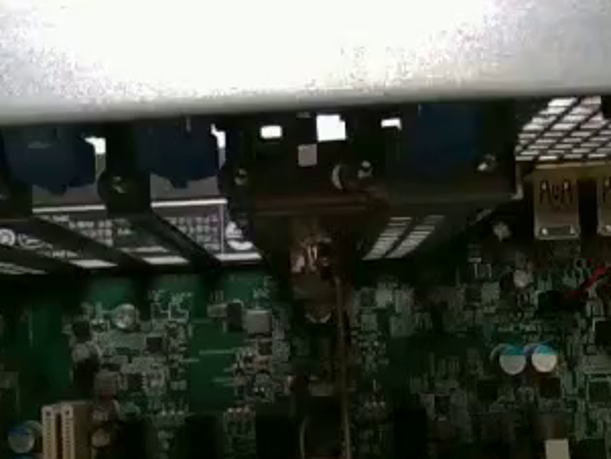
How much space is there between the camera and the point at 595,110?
16.6 centimetres

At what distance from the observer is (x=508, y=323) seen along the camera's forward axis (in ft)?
0.79

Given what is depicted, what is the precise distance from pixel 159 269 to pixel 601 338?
0.438 feet

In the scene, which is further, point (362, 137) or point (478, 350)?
point (478, 350)

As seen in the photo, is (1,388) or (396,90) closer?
(396,90)

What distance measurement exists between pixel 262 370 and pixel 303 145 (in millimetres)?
118

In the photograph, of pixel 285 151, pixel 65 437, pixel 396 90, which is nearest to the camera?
pixel 396 90

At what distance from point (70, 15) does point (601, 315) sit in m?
0.19

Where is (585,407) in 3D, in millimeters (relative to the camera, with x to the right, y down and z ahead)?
(83, 53, 236)

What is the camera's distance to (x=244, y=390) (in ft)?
0.78

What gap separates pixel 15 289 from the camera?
0.790 feet

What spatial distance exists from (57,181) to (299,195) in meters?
0.04

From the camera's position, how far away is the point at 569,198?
228 mm

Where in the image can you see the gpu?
[331, 413]

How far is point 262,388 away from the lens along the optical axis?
0.776 ft

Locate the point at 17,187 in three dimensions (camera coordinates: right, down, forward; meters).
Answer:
(-0.049, -0.007, 0.135)

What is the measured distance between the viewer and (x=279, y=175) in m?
0.13

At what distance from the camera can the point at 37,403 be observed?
0.776ft
